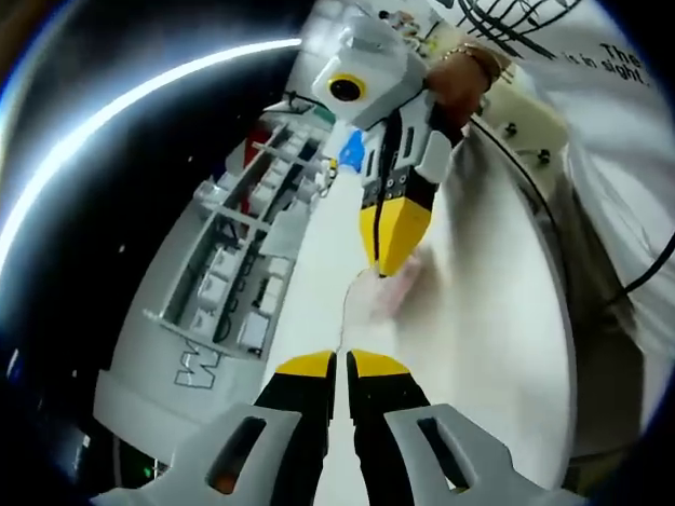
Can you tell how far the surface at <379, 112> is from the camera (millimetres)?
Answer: 148 millimetres
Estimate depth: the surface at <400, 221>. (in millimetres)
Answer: 134 millimetres
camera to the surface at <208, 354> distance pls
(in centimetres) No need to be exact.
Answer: 285 centimetres
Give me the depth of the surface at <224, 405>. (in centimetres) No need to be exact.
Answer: 250 centimetres
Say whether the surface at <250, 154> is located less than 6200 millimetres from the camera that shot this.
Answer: yep
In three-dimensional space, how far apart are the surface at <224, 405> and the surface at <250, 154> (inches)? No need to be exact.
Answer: 199 inches
